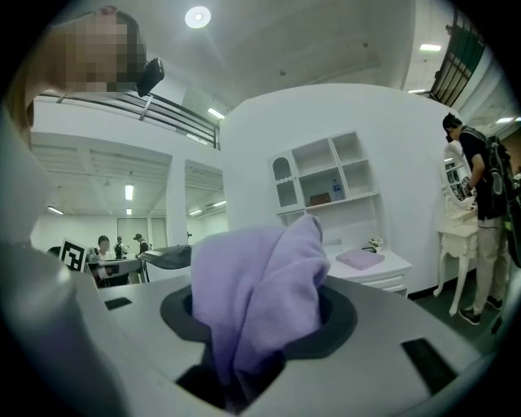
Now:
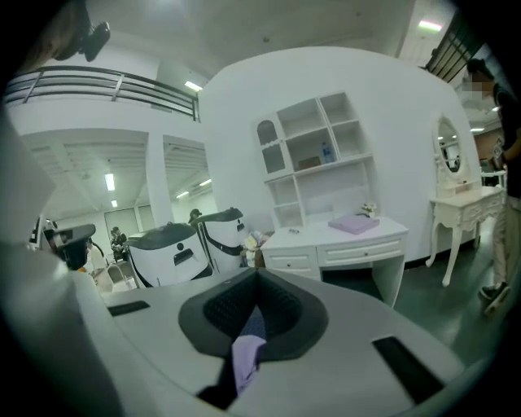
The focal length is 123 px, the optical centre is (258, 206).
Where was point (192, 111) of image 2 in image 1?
[213, 139]
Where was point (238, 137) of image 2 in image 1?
[255, 168]
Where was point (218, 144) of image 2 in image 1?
[235, 173]
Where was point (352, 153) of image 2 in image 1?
[361, 190]
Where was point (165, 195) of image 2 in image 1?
[182, 213]
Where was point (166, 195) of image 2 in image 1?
[183, 214]
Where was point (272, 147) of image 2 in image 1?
[286, 183]
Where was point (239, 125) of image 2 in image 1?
[256, 157]
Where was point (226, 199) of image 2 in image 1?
[240, 224]
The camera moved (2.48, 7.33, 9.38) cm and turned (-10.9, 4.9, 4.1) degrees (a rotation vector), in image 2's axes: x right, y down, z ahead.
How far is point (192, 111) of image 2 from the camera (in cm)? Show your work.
Same point in image 1: (213, 139)
Lens distortion: too large to triangulate
Depth ≈ 213.5 cm
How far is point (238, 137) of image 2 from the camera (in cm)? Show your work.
Same point in image 1: (255, 168)
Lens distortion: too large to triangulate
Depth ≈ 170.2 cm
